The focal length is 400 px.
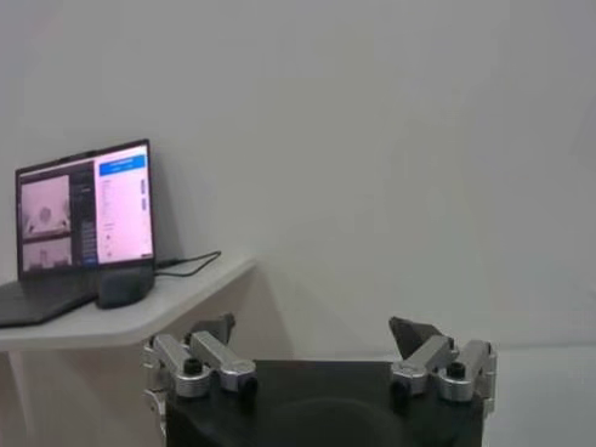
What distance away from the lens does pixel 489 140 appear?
2.026 ft

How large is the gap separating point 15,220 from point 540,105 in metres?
1.10

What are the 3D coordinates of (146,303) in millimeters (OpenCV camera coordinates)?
(-205, 107, 537)

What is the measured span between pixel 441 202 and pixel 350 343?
0.30m

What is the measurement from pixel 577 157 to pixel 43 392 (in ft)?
4.10

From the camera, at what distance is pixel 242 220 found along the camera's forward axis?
2.505 feet

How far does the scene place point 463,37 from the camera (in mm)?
608

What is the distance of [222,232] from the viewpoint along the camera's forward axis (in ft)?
2.56

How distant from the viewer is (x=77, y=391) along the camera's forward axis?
960mm

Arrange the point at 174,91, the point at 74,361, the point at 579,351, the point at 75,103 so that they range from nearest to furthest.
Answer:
the point at 579,351 < the point at 174,91 < the point at 75,103 < the point at 74,361

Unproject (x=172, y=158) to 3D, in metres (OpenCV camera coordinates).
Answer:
(-0.248, -0.128, 0.791)

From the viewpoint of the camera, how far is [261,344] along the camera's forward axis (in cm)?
78.9

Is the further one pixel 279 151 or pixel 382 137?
pixel 279 151

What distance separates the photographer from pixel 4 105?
2.931ft

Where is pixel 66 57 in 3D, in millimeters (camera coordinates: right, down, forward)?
(-484, -345, 828)

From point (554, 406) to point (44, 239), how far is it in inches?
37.87

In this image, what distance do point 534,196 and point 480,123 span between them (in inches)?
5.49

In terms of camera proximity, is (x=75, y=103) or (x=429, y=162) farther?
(x=75, y=103)

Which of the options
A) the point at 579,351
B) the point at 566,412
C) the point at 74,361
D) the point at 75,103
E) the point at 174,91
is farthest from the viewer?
the point at 74,361

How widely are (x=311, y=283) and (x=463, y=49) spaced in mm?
460

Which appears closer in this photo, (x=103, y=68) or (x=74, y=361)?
(x=103, y=68)

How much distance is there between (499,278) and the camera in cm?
64.0

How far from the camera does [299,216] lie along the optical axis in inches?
28.68
